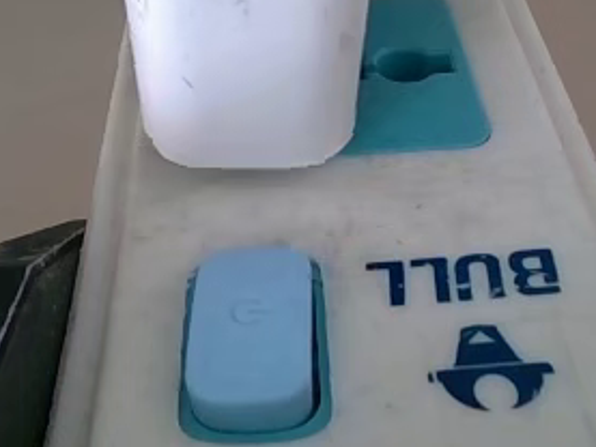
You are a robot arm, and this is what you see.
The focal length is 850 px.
The light blue switch @ column 250, row 340 and pixel column 500, row 246: distance? Roughly is fine. Answer: 3 cm
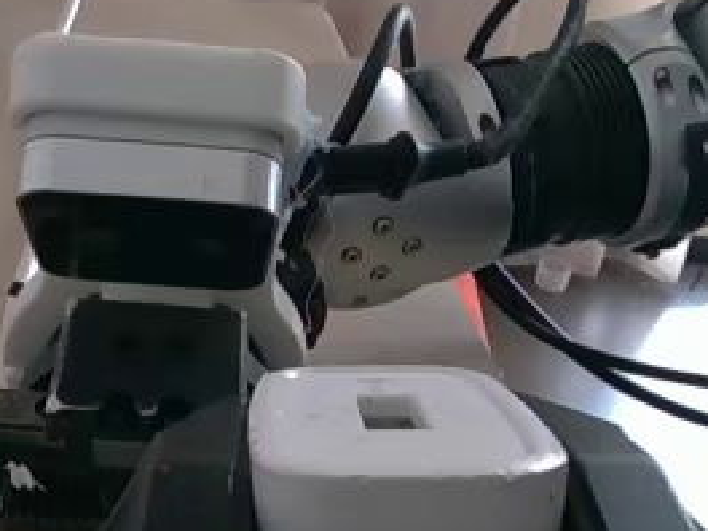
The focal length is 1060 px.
Pixel column 347, row 459 and pixel column 618, row 205: distance? Roughly is fine. Answer: 24 cm
